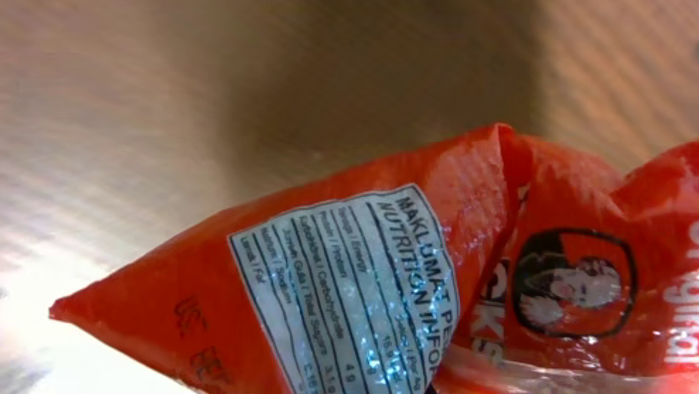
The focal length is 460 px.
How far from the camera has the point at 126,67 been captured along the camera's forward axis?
0.575 ft

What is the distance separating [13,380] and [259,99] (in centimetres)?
14.7

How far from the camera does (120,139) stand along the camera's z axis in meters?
0.178

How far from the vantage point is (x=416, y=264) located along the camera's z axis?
2.69 inches

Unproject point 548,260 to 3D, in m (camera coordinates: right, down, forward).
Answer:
(0.034, 0.011, 0.079)

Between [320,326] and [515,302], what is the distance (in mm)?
37

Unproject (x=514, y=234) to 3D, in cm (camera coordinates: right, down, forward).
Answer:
(2.9, 0.7, 8.0)

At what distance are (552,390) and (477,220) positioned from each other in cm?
3.7

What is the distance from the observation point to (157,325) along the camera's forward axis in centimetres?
6.7

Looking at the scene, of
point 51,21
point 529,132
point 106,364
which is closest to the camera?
point 51,21

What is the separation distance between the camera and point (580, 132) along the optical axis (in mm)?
250

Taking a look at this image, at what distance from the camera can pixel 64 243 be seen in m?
0.176

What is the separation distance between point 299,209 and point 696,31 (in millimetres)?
303

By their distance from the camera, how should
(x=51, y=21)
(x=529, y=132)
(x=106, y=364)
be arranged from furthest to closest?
(x=529, y=132) → (x=106, y=364) → (x=51, y=21)

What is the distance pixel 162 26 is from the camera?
17.7cm

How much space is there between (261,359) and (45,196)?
0.150m

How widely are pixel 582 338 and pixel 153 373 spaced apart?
175 millimetres

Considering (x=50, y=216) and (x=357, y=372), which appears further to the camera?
(x=50, y=216)

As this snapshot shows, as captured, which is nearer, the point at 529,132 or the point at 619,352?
the point at 619,352

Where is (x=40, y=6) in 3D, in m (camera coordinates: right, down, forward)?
(-0.109, -0.067, 0.164)

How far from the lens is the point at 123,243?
0.183 meters

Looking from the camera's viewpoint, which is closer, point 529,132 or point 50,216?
point 50,216

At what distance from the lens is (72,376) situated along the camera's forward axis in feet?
0.598
